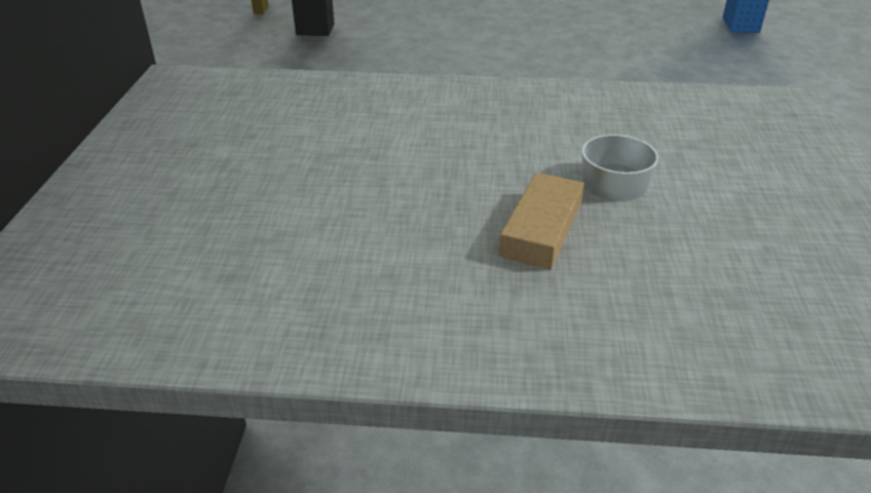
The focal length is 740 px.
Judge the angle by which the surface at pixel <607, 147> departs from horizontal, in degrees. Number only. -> 83
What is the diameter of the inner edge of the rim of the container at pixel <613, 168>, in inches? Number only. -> 2.7
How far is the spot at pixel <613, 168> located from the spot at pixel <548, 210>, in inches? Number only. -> 5.2
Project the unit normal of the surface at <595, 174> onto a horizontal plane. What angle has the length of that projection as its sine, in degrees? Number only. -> 84
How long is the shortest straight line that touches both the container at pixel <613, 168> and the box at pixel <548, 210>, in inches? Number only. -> 0.7
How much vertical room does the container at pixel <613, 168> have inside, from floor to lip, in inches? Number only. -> 1.2
